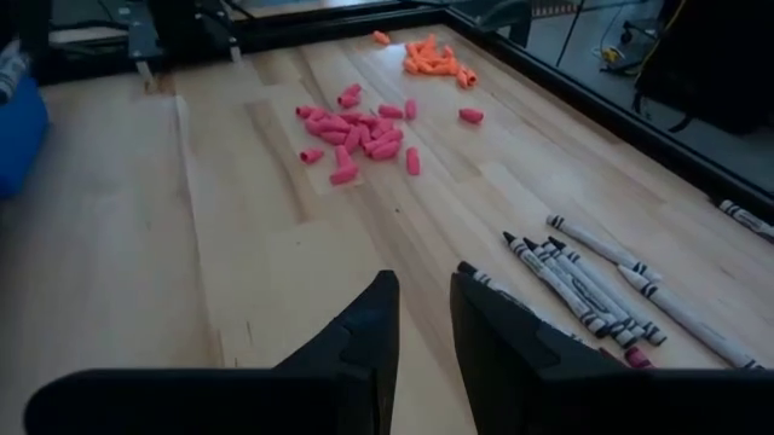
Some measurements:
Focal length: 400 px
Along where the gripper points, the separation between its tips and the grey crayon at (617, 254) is 14.5cm.
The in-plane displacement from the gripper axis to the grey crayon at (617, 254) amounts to 14.1cm to the right and 5.9cm down.
